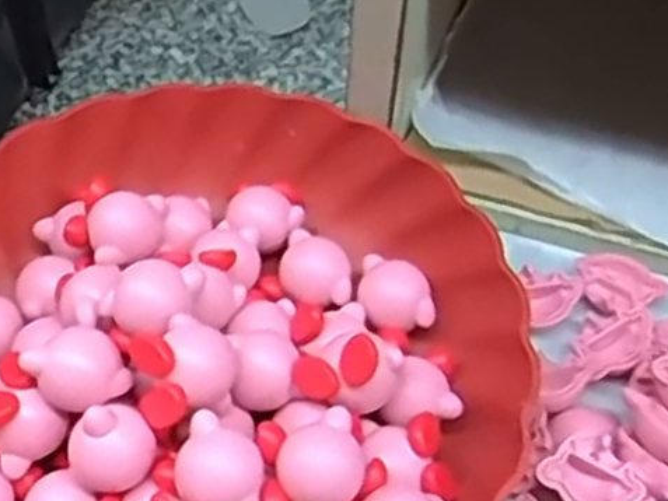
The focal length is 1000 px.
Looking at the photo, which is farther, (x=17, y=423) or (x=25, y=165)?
(x=25, y=165)

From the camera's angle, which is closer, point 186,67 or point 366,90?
point 366,90

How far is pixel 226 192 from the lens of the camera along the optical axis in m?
0.448

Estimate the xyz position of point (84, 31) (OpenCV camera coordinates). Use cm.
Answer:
(-13.2, -11.6, 52.2)

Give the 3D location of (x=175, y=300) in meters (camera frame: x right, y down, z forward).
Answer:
(-0.056, 0.017, 0.351)

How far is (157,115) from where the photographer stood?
0.434 metres

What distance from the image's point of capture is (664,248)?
43.0cm

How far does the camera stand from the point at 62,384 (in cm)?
33.8

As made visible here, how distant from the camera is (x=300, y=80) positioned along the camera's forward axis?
50.6 cm

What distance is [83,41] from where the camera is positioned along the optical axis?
1.697ft

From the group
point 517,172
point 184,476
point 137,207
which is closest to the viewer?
point 184,476

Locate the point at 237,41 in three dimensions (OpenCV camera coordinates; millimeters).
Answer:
(-51, -110, 522)

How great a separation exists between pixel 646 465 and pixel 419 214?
0.129m

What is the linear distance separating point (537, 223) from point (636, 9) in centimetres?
10.1

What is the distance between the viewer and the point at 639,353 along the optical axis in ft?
1.302

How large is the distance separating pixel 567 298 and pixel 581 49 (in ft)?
0.451

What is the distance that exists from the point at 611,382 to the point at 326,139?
153 mm

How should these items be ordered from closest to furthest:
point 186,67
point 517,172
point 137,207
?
point 137,207 < point 517,172 < point 186,67

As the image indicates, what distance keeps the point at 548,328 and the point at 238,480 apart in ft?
0.507

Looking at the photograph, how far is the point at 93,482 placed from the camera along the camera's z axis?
1.103 ft

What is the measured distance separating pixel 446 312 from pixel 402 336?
0.067 ft

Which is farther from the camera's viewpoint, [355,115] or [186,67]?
[186,67]

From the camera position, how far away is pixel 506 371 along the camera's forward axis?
36.7cm
